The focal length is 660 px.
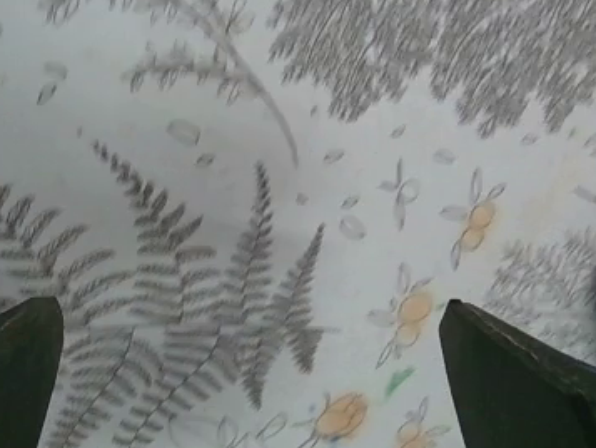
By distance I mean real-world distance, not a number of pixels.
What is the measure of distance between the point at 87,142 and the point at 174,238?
34 millimetres

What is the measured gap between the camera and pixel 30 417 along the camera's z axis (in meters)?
0.129

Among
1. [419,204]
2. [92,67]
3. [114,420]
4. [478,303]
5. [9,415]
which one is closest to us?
[9,415]

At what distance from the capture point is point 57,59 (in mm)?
144

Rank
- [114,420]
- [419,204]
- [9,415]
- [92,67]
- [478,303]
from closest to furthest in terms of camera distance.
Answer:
1. [9,415]
2. [92,67]
3. [114,420]
4. [419,204]
5. [478,303]

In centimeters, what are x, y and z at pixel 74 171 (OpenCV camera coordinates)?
(-5.4, -1.3, 15.4)

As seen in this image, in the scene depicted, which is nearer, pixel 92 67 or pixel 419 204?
pixel 92 67

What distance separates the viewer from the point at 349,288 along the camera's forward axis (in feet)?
0.665

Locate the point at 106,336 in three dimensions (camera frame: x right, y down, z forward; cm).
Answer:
(-5.2, 3.0, 17.2)

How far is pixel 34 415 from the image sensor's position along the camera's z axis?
130 mm

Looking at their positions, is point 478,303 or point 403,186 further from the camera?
point 478,303

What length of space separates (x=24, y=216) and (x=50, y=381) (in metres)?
0.040

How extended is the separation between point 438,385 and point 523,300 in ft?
0.142

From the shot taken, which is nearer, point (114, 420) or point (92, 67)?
point (92, 67)

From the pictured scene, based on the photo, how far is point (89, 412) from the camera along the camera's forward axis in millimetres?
177

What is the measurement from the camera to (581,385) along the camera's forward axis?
0.322ft

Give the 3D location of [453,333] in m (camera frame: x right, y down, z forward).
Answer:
(0.035, 0.024, 0.148)

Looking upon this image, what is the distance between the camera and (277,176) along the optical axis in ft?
0.586

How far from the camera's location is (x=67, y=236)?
15.9cm

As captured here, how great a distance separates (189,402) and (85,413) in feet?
0.099

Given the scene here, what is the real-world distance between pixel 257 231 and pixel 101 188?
1.78 inches

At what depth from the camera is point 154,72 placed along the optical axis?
6.09 inches

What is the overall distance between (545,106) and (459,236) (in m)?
0.049
